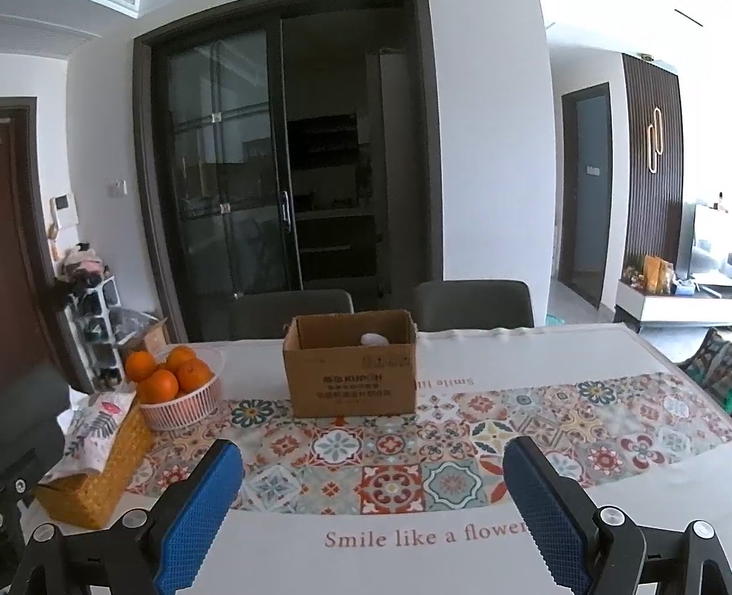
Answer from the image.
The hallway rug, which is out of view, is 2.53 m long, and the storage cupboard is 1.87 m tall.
Report the depth value at the point at (643, 287). Answer in meters. Return JSON.
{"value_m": 2.237}
Looking at this photo, is the wicker tissue box at (95, 467) farther from the camera than the patterned runner at (425, 455)? Return JSON.
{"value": false}
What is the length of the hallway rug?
2.53 m
Given the point at (368, 295) and the point at (227, 404), return the one farther from the camera. Return JSON.
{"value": "point at (368, 295)"}
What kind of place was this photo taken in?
A dining area in a home
please estimate depth for the point at (629, 196)
Answer in meters. Return JSON.
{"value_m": 2.285}
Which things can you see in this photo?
There is a cardboard box, a basket of orange fruit, a woven tissue box, chairs, a table with a patterned cloth, and two gripper arms with blue pads.
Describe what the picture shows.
Two gripper arms reach over a covered table that holds an open cardboard box, a basket of orange fruit and a woven tissue box, with a dark-framed sliding glass door behind.
